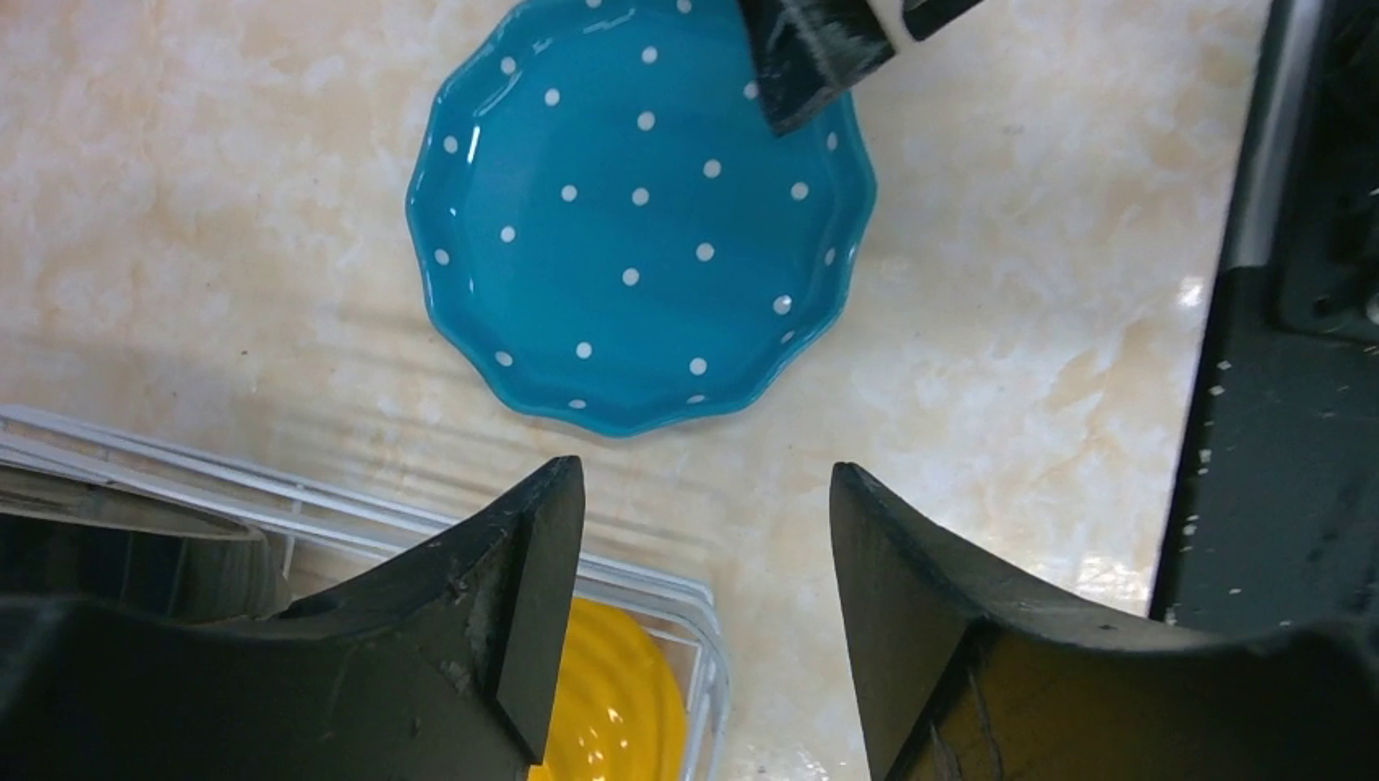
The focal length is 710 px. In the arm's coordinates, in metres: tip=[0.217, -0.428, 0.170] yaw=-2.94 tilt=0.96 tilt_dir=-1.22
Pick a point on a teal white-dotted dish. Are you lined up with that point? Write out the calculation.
Teal white-dotted dish: pixel (635, 212)
Where the gripper would land if lowered straight down: (775, 463)
Error right in the picture ≈ -0.059 m
Error up in the picture ≈ 0.108 m
Picture right, in the arm's axes = (cos(yaw), sin(yaw)) = (cos(-2.94), sin(-2.94)) = (-0.980, -0.200)
Picture up, in the arm's axes = (-sin(yaw), cos(yaw)) = (0.200, -0.980)
Move = error right × picture right + error up × picture up = -0.059 × (-0.980, -0.200) + 0.108 × (0.200, -0.980) = (0.079, -0.094) m
New position = tip + move = (0.217, -0.428) + (0.079, -0.094) = (0.296, -0.522) m
Length of the move = √(0.079² + (-0.094)²) = 0.123 m
Lined up (within 0.02 m)? 0.123 ≥ 0.02, so no
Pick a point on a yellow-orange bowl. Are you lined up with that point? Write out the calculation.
Yellow-orange bowl: pixel (610, 700)
Where the gripper would land if lowered straight down: (775, 463)
Error right in the picture ≈ -0.054 m
Error up in the picture ≈ -0.086 m
Picture right, in the arm's axes = (cos(yaw), sin(yaw)) = (cos(-2.94), sin(-2.94)) = (-0.980, -0.200)
Picture up, in the arm's axes = (-sin(yaw), cos(yaw)) = (0.200, -0.980)
Move = error right × picture right + error up × picture up = -0.054 × (-0.980, -0.200) + (-0.086) × (0.200, -0.980) = (0.036, 0.095) m
New position = tip + move = (0.217, -0.428) + (0.036, 0.095) = (0.253, -0.333) m
Length of the move = √(0.036² + 0.095²) = 0.102 m
Lined up (within 0.02 m)? 0.102 ≥ 0.02, so no
